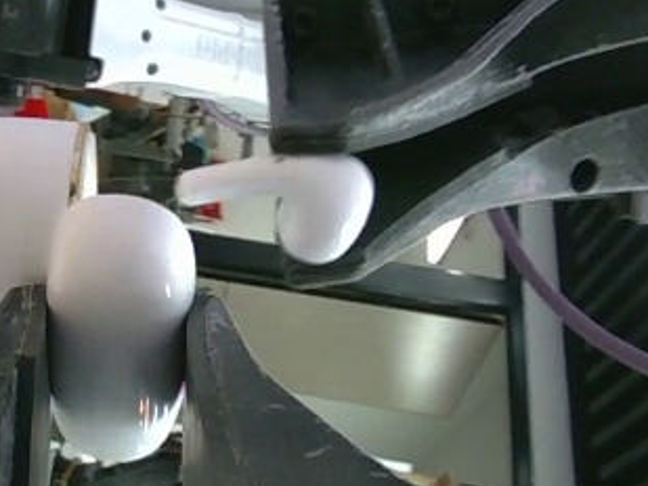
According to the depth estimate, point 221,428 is 9.3 cm from the camera.
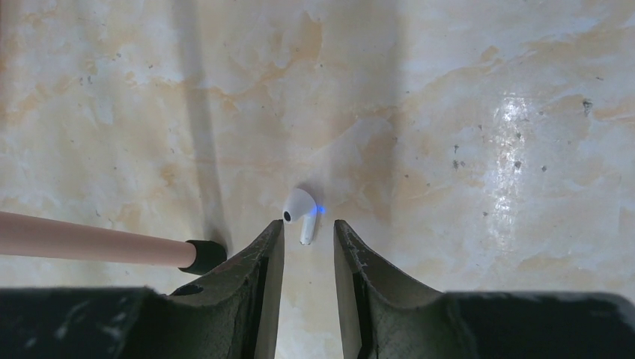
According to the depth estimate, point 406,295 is 6.9 cm from the camera.
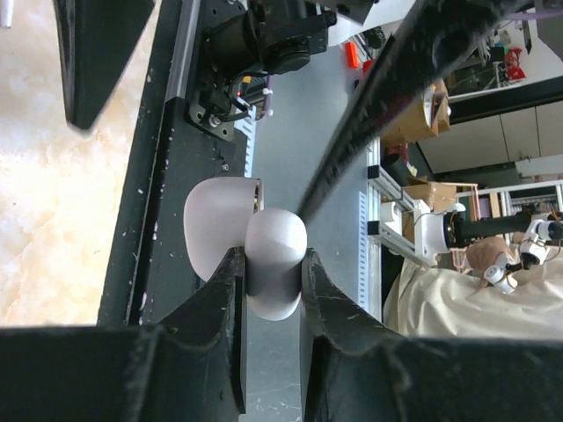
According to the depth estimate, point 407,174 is 322.8 cm from the camera.
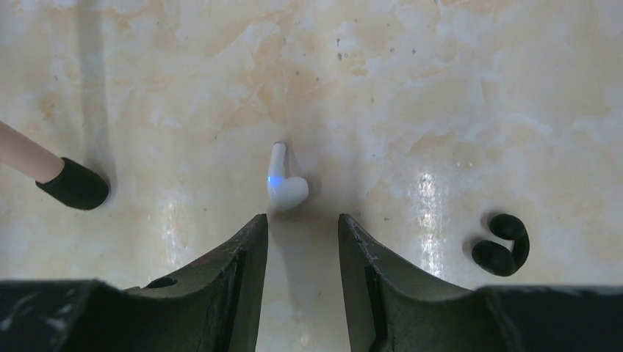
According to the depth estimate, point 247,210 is 15.8 cm from the camera.
